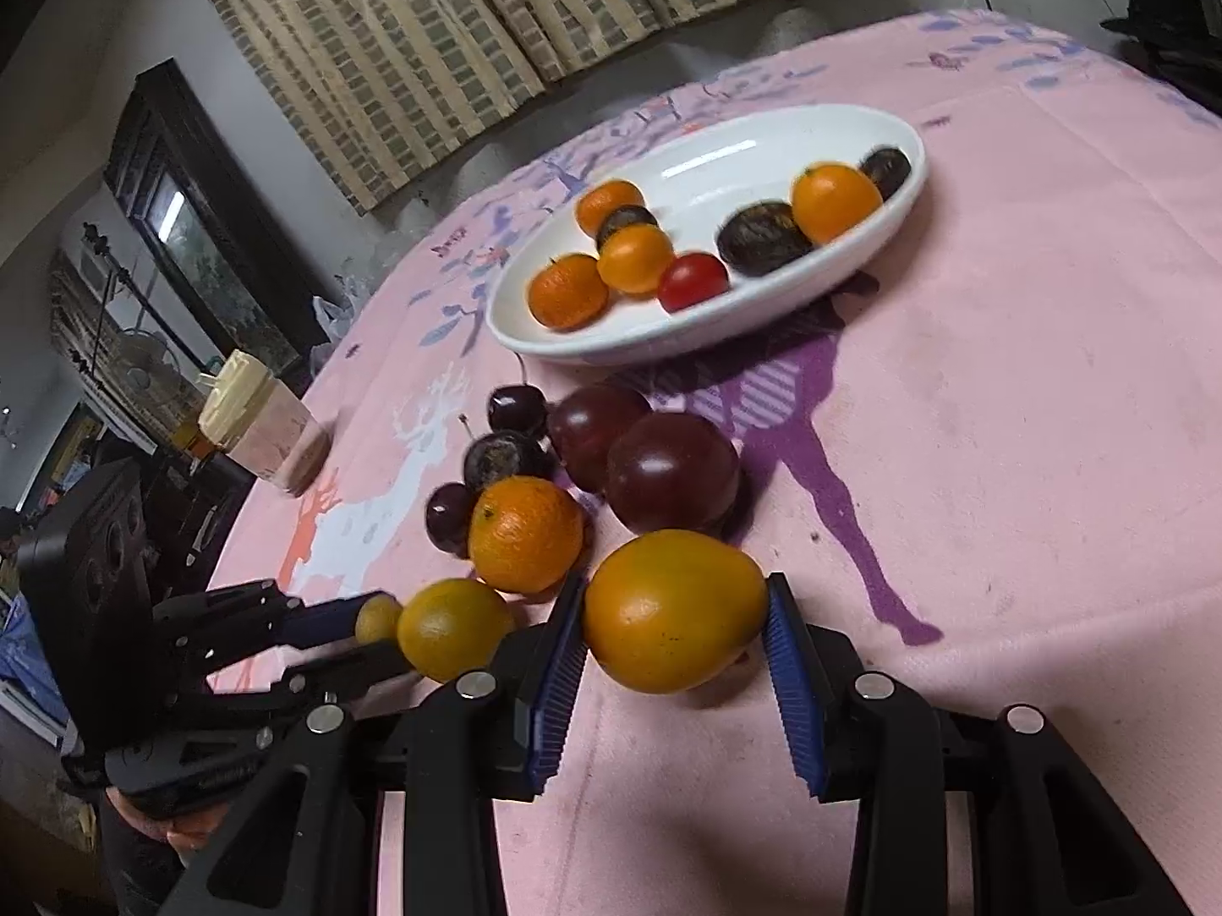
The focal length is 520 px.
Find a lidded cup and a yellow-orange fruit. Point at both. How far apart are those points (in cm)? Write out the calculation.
Lidded cup: pixel (252, 422), depth ~ 31.0 cm
Yellow-orange fruit: pixel (672, 610), depth ~ 10.0 cm
Offset in the image plane ~ 34.0 cm
Depth offset = 31.0 - 10.0 = 21.0 cm
Total distance = sqrt(offset in the image plane**2 + depth offset**2) = sqrt(34.0**2 + 21.0**2) = 40.0 cm
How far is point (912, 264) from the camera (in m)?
0.194
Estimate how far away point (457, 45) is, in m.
0.780
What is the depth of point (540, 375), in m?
0.266
